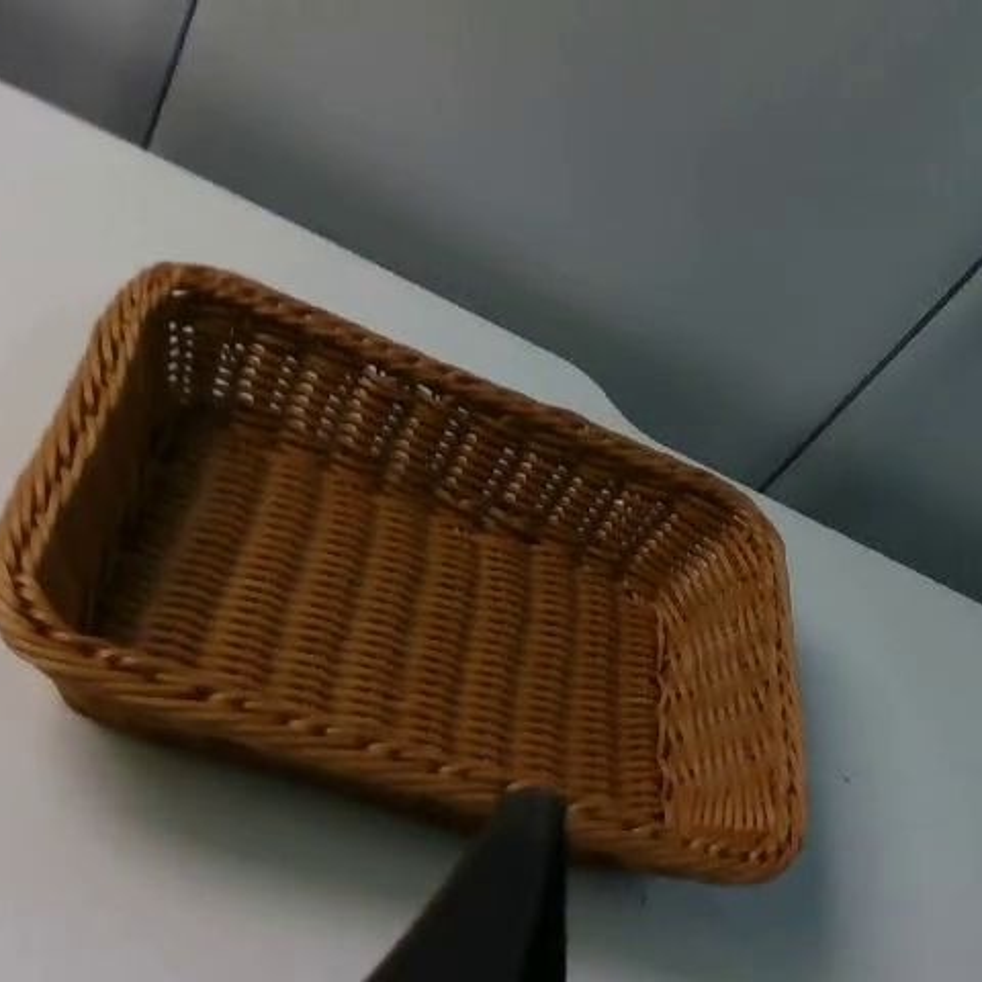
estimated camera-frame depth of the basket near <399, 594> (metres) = 0.522
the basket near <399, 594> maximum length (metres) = 0.298
